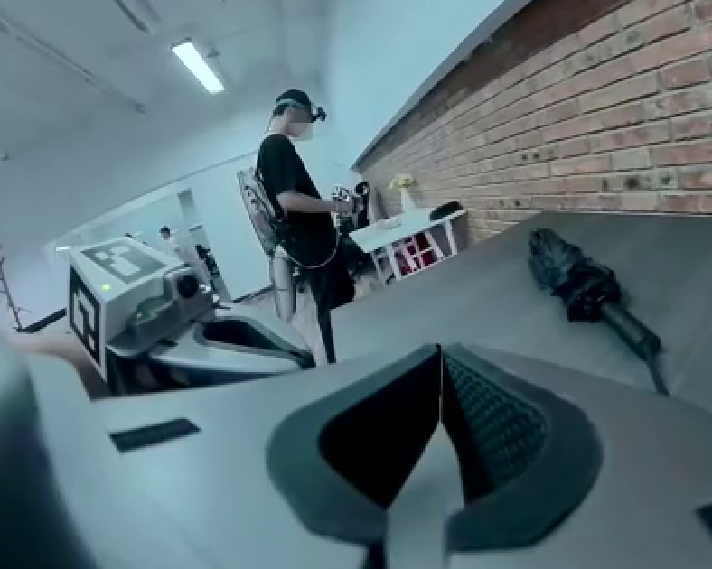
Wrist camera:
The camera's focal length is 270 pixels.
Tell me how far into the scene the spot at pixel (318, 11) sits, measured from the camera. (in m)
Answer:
Somewhere near 2.21 m.
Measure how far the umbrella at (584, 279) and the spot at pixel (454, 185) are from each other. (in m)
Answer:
Best guess: 1.26 m.
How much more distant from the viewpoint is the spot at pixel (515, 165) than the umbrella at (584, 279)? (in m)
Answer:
Looks like 0.54 m.
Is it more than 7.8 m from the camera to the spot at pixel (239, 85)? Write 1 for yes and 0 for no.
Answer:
0
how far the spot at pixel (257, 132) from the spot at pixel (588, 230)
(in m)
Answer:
roughly 4.63 m
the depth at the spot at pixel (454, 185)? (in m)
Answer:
Around 1.41 m.
